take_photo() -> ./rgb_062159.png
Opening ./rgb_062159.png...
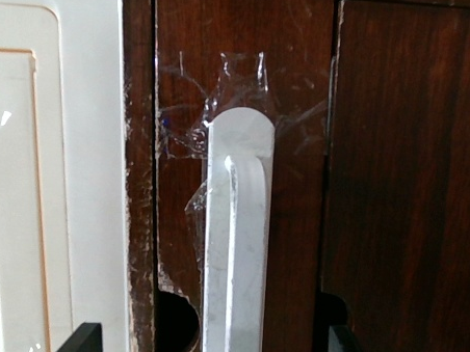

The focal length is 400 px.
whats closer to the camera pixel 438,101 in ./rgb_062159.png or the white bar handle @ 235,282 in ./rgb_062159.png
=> The white bar handle @ 235,282 in ./rgb_062159.png.
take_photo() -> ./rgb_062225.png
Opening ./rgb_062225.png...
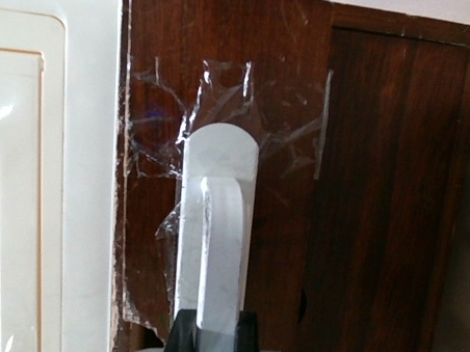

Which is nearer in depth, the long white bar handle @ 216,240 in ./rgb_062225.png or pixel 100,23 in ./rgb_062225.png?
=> The long white bar handle @ 216,240 in ./rgb_062225.png.
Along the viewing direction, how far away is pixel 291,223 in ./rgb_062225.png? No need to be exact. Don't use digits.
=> Seventeen centimetres.
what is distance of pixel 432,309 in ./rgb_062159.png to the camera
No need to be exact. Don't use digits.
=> Twenty-two centimetres.
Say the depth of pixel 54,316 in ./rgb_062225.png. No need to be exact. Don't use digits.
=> Twenty-four centimetres.
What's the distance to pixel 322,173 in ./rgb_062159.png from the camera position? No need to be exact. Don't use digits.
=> Twenty centimetres.
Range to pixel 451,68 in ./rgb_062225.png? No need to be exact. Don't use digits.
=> Twenty-three centimetres.
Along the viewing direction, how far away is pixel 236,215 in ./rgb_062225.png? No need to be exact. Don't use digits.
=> Fourteen centimetres.
